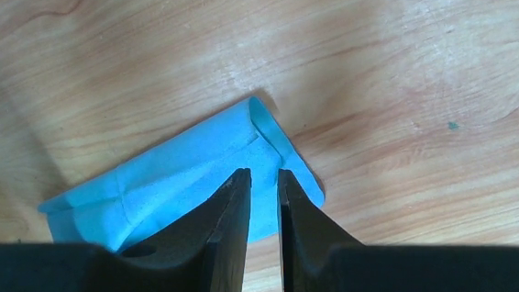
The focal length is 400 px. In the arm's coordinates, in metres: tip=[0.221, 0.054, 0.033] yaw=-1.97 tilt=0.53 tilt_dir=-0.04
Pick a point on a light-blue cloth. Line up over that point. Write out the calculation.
Light-blue cloth: at (121, 207)
Spot straight below the gripper: (273, 160)
Error right in the picture ≈ -0.072 m
Error up in the picture ≈ -0.029 m
Picture right, in the arm's axes = (cos(yaw), sin(yaw)) = (cos(-1.97), sin(-1.97)) = (-0.389, -0.921)
Picture up, in the arm's axes = (-sin(yaw), cos(yaw)) = (0.921, -0.389)
Move = error right · picture right + error up · picture up = -0.072 · (-0.389, -0.921) + (-0.029) · (0.921, -0.389) = (0.001, 0.078) m
New position = tip + move = (0.221, 0.054) + (0.001, 0.078) = (0.222, 0.132) m
Length of the move = √(0.001² + 0.078²) = 0.078 m
Lined up before moving (within 0.02 m)? 0.078 ≥ 0.02, so no
